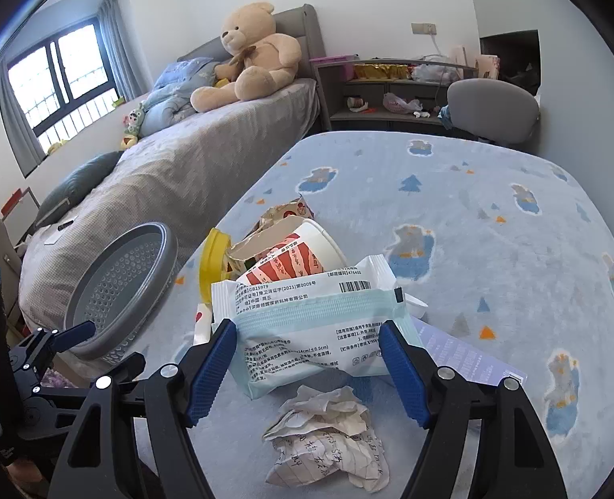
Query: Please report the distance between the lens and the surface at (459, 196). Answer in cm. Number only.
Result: 29.4
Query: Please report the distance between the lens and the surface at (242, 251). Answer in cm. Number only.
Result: 22.7
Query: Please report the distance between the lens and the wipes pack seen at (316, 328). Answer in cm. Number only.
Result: 11.1
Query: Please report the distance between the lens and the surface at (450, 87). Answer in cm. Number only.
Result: 57.5
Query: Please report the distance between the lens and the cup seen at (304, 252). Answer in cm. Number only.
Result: 18.6
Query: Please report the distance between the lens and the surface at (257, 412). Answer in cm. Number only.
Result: 15.8
